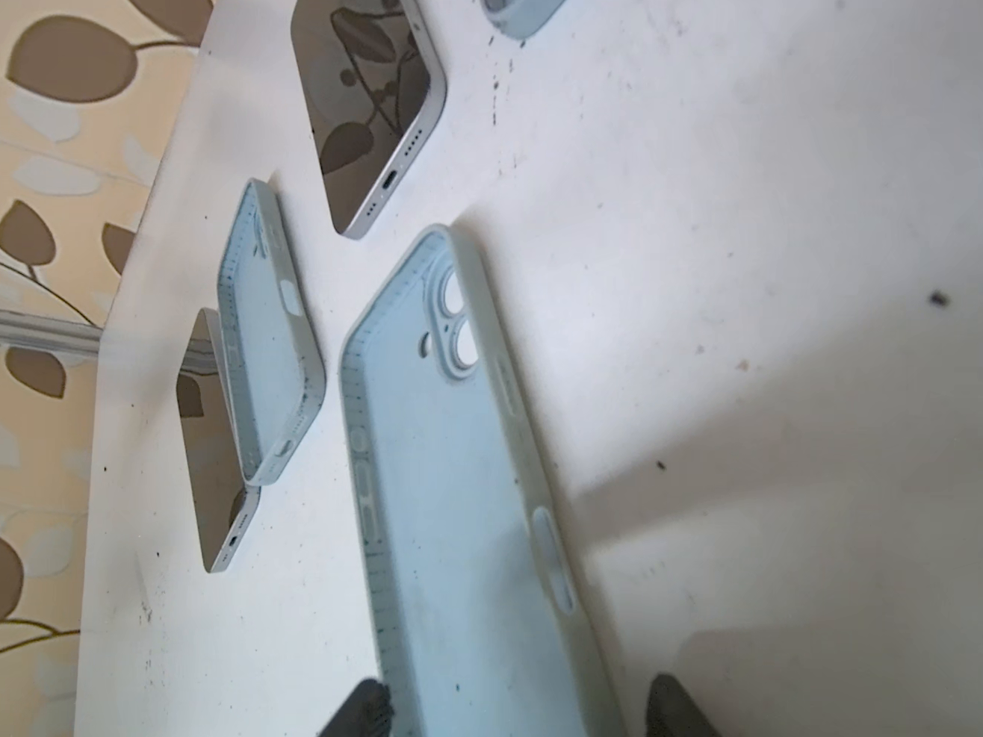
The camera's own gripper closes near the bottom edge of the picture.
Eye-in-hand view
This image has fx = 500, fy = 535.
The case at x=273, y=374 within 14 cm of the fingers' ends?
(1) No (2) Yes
(1)
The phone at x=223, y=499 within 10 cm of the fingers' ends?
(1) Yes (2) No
(2)
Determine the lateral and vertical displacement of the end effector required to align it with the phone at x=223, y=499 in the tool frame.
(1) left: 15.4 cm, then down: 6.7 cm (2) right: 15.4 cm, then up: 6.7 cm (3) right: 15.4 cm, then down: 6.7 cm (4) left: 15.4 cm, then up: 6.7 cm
(1)
